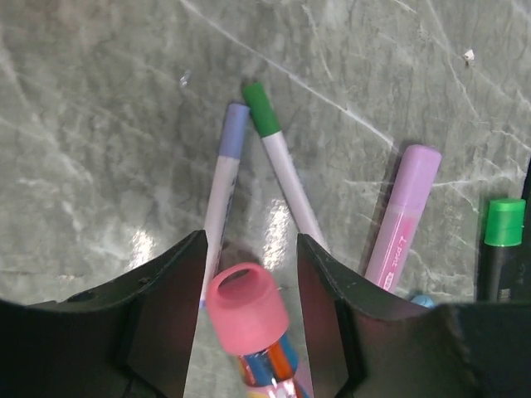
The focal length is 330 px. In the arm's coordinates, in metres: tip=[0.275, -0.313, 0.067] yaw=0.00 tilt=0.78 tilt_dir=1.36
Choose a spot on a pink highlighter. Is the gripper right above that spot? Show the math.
Pink highlighter: pixel (405, 215)
Spot straight below the gripper: (237, 219)
Offset right in the picture ≈ 0.106 m
Offset up in the picture ≈ 0.002 m
Picture right, in the arm's axes = (cos(yaw), sin(yaw)) = (cos(0.00), sin(0.00)) = (1.000, 0.000)
Picture up, in the arm's axes = (-sin(yaw), cos(yaw)) = (0.000, 1.000)
Move = offset right · picture right + offset up · picture up = 0.106 · (1.000, 0.000) + 0.002 · (0.000, 1.000) = (0.106, 0.002) m
Goal = tip + move = (0.275, -0.313) + (0.106, 0.002) = (0.381, -0.311) m
Distance to move = √(0.106² + 0.002²) = 0.106 m
Lined up (within 0.02 m)? 0.106 ≥ 0.02, so no
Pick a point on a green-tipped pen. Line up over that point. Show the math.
Green-tipped pen: pixel (280, 171)
Spot straight below the gripper: (237, 219)
Offset right in the picture ≈ 0.025 m
Offset up in the picture ≈ 0.030 m
Picture right, in the arm's axes = (cos(yaw), sin(yaw)) = (cos(0.00), sin(0.00)) = (1.000, 0.000)
Picture up, in the arm's axes = (-sin(yaw), cos(yaw)) = (0.000, 1.000)
Move = offset right · picture right + offset up · picture up = 0.025 · (1.000, 0.000) + 0.030 · (0.000, 1.000) = (0.025, 0.030) m
Goal = tip + move = (0.275, -0.313) + (0.025, 0.030) = (0.300, -0.283) m
Distance to move = √(0.025² + 0.030²) = 0.039 m
Lined up before the move (within 0.02 m)? 0.039 ≥ 0.02, so no
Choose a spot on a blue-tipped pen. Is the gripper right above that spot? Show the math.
Blue-tipped pen: pixel (226, 186)
Spot straight below the gripper: (237, 219)
Offset right in the picture ≈ -0.008 m
Offset up in the picture ≈ 0.021 m
Picture right, in the arm's axes = (cos(yaw), sin(yaw)) = (cos(0.00), sin(0.00)) = (1.000, 0.000)
Picture up, in the arm's axes = (-sin(yaw), cos(yaw)) = (0.000, 1.000)
Move = offset right · picture right + offset up · picture up = -0.008 · (1.000, 0.000) + 0.021 · (0.000, 1.000) = (-0.008, 0.021) m
Goal = tip + move = (0.275, -0.313) + (-0.008, 0.021) = (0.267, -0.292) m
Distance to move = √((-0.008)² + 0.021²) = 0.022 m
Lined up (within 0.02 m)? 0.022 ≥ 0.02, so no
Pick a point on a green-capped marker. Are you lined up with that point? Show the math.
Green-capped marker: pixel (504, 237)
Spot straight below the gripper: (237, 219)
Offset right in the picture ≈ 0.190 m
Offset up in the picture ≈ -0.016 m
Picture right, in the arm's axes = (cos(yaw), sin(yaw)) = (cos(0.00), sin(0.00)) = (1.000, 0.000)
Picture up, in the arm's axes = (-sin(yaw), cos(yaw)) = (0.000, 1.000)
Move = offset right · picture right + offset up · picture up = 0.190 · (1.000, 0.000) + (-0.016) · (0.000, 1.000) = (0.190, -0.016) m
Goal = tip + move = (0.275, -0.313) + (0.190, -0.016) = (0.465, -0.329) m
Distance to move = √(0.190² + (-0.016)²) = 0.191 m
Lined up (within 0.02 m)? 0.191 ≥ 0.02, so no
